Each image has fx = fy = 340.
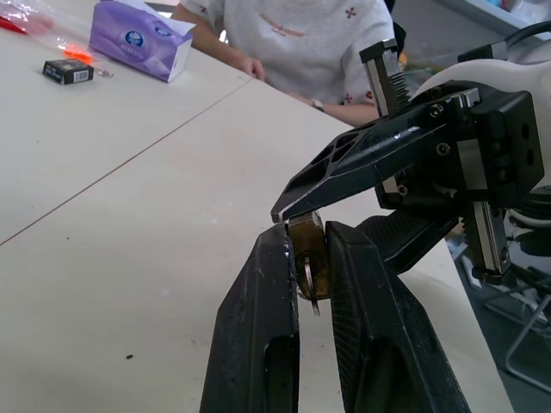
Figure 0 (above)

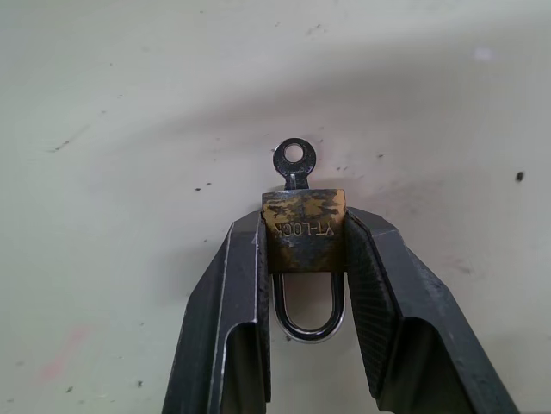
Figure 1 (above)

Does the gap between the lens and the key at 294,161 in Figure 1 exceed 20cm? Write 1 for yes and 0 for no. 0
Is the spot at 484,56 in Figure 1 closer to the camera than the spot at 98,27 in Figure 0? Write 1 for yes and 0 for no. 1
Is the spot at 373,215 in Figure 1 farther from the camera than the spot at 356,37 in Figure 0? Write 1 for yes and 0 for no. 0
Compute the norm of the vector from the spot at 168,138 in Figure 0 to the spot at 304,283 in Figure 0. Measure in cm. 32.2
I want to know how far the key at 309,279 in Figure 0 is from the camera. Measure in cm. 9.2
